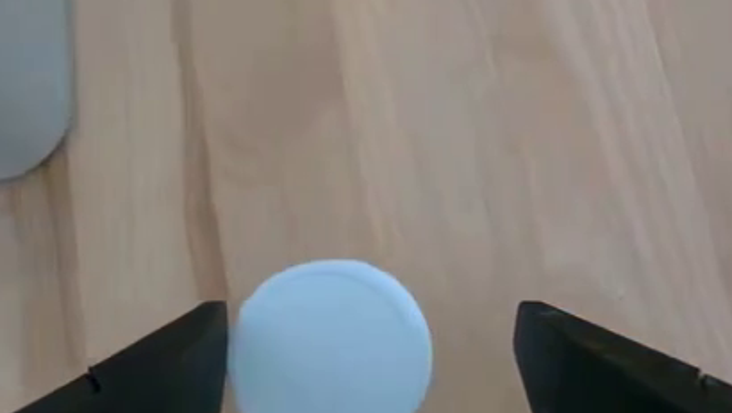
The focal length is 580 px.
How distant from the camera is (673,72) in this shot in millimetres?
185

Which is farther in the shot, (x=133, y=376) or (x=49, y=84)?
(x=49, y=84)

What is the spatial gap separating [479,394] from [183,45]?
0.479 feet

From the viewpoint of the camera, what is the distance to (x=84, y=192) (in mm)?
185

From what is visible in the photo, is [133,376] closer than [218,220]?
Yes

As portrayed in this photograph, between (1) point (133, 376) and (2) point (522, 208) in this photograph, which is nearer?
(1) point (133, 376)

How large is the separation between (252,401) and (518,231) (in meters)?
0.105

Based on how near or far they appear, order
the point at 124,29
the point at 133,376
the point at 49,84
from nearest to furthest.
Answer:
1. the point at 133,376
2. the point at 49,84
3. the point at 124,29

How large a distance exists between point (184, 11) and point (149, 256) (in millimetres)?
84

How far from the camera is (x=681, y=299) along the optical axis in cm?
17.2

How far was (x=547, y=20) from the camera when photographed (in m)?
0.189

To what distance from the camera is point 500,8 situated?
0.191 meters

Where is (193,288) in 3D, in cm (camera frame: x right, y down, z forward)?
(-5.4, 2.6, 17.7)

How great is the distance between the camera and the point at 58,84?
176 millimetres

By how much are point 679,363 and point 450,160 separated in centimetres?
10.9

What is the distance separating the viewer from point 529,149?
0.182m

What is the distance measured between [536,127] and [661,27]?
0.162 ft

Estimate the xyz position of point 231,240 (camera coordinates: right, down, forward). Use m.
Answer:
(-0.043, 0.011, 0.180)

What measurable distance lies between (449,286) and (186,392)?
109 millimetres

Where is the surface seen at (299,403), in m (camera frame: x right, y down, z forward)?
(-0.012, 0.034, 0.099)

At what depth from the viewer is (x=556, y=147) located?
18.2 cm

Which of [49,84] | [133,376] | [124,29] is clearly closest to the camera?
[133,376]

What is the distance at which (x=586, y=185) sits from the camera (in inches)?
7.05
